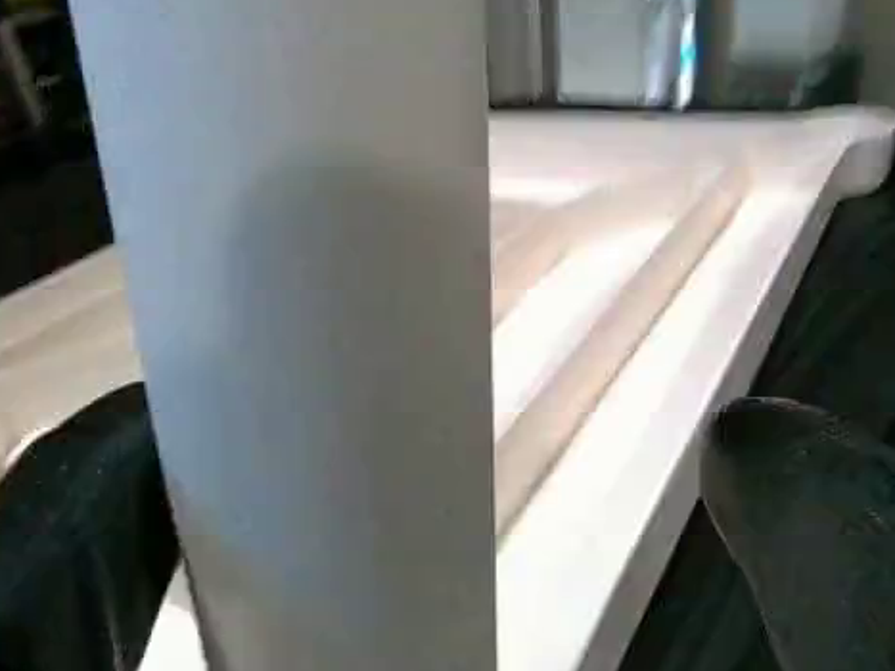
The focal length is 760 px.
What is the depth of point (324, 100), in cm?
6.2
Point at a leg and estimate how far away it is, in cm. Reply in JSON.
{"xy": [311, 332], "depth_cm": 6.9}
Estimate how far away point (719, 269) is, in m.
0.341
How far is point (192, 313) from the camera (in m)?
0.071
